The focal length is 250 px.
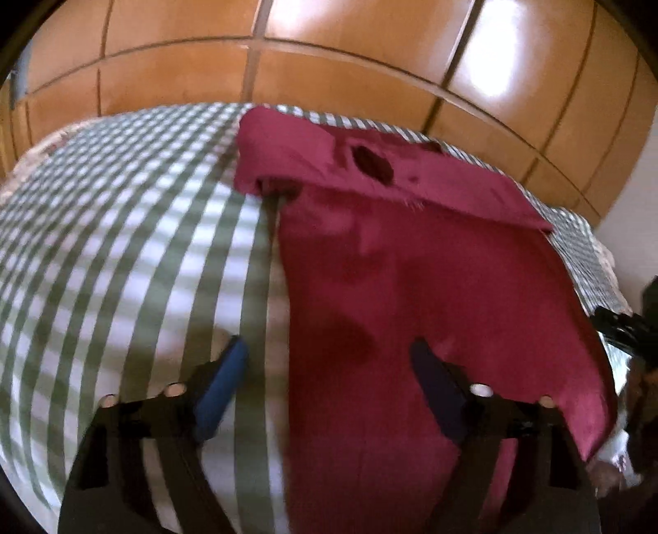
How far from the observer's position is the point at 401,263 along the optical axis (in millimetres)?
175

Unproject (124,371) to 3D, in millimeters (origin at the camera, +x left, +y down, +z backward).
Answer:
(99, 46, -88)

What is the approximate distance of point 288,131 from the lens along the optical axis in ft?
0.734

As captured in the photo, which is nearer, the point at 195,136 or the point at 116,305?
the point at 116,305

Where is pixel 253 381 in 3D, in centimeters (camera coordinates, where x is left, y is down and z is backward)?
(3.4, 4.9, -10.6)

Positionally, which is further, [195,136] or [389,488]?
[195,136]

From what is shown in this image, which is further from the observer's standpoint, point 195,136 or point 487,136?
point 487,136

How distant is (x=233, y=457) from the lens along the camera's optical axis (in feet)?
0.264

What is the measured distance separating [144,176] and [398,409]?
0.281 metres

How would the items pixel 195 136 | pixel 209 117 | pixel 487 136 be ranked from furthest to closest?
pixel 487 136 → pixel 209 117 → pixel 195 136

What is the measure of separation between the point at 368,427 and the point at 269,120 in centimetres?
26.9

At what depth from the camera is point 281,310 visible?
0.443 ft

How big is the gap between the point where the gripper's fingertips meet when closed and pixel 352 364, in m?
0.019

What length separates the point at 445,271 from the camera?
0.596 feet

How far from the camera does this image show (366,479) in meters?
0.085

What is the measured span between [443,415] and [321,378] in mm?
59

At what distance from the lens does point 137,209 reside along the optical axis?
6.21 inches

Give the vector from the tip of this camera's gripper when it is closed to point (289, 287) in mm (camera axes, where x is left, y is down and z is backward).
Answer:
(21, -28, -13)

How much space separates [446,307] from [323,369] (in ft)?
0.323

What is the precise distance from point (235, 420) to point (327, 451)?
1.65 inches

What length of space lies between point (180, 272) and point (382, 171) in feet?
0.670

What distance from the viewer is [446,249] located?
199 millimetres

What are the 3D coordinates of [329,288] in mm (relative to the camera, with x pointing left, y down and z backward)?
(-1, 7, -145)

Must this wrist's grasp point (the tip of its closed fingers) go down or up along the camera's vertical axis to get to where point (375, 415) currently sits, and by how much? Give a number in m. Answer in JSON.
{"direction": "down", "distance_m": 0.031}

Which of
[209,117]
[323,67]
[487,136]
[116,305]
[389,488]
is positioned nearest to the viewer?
[389,488]

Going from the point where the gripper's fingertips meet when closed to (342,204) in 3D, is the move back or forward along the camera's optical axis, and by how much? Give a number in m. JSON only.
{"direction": "forward", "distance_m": 0.067}

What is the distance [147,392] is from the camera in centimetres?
8.6
